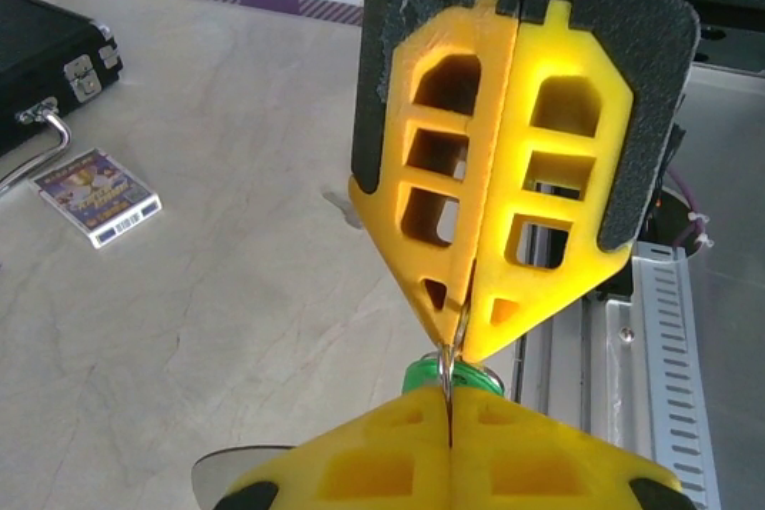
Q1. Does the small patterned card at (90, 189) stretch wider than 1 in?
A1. Yes.

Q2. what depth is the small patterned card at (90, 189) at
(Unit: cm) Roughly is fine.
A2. Approximately 45 cm.

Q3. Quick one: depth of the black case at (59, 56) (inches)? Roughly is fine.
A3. Approximately 20 in.

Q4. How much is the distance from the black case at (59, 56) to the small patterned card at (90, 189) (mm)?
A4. Approximately 143 mm.

